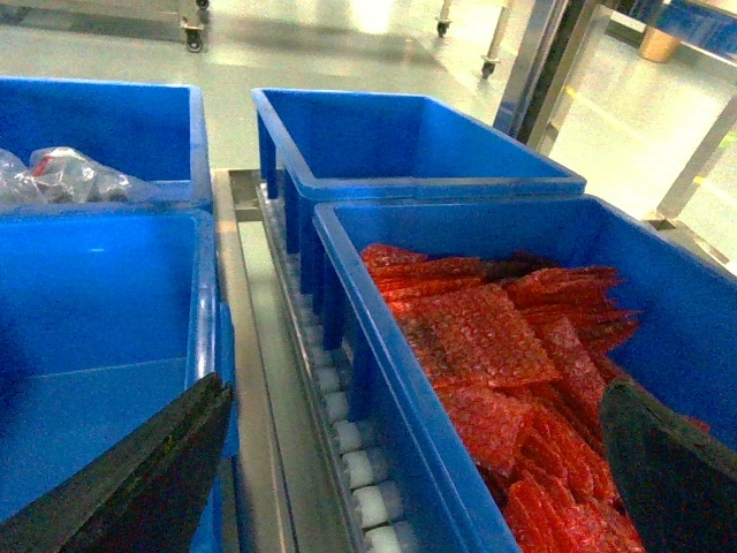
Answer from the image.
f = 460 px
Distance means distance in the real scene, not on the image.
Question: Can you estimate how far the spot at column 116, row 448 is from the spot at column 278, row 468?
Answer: ~348 mm.

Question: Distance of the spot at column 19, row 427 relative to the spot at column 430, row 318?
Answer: ~370 mm.

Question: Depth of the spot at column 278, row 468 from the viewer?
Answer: ~396 mm.

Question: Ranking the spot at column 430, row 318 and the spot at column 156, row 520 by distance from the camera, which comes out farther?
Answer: The spot at column 430, row 318.

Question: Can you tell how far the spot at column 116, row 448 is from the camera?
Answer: ~76 mm.

